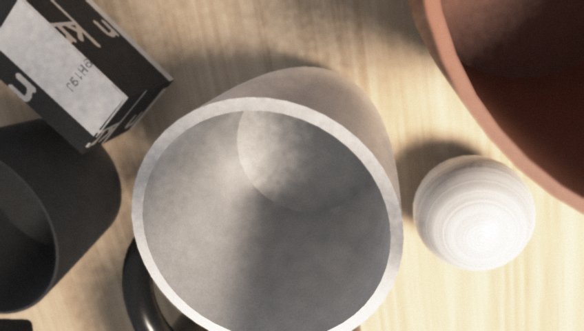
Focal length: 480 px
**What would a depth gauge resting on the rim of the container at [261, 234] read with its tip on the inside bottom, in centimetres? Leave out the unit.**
7.9

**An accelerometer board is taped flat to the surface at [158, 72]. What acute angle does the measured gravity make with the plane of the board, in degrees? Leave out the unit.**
0

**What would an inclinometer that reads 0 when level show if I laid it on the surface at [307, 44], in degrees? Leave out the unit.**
0

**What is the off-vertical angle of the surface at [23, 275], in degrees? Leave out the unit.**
5

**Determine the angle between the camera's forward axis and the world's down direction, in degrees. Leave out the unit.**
22

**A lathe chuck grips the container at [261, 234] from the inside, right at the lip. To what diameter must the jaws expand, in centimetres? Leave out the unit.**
6.6

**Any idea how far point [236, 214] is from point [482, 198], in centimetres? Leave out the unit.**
9.0

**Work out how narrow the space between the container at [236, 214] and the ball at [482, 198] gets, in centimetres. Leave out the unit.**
1.1

